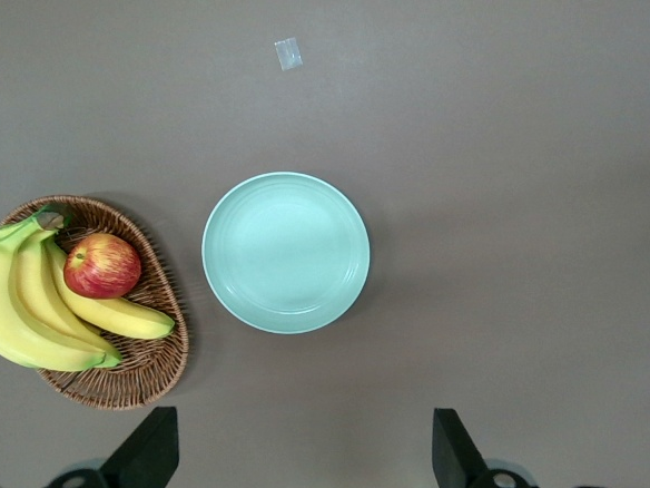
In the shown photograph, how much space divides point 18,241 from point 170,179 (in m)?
0.165

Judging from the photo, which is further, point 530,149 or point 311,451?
point 311,451

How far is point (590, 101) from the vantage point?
0.483 m

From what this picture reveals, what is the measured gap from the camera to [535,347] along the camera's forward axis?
551 mm

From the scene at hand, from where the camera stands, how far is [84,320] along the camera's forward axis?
51.6 centimetres

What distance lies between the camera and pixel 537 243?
1.708 ft

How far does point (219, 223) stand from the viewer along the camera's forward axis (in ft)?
1.673

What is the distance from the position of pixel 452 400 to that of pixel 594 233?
27.9cm

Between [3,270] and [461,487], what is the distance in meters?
0.478

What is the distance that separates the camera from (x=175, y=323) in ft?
1.718

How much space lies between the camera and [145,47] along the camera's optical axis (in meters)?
0.480

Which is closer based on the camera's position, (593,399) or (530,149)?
(530,149)

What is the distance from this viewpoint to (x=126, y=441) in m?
0.124

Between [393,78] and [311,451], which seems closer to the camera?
[393,78]

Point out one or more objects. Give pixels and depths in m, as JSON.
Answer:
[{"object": "small pale scrap", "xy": [288, 55], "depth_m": 0.479}]

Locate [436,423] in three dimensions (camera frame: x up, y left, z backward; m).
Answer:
(-0.060, -0.037, -0.142)

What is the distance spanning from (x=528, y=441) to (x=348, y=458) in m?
0.251

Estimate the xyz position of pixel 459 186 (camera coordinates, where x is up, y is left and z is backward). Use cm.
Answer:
(6.8, -15.9, -50.8)
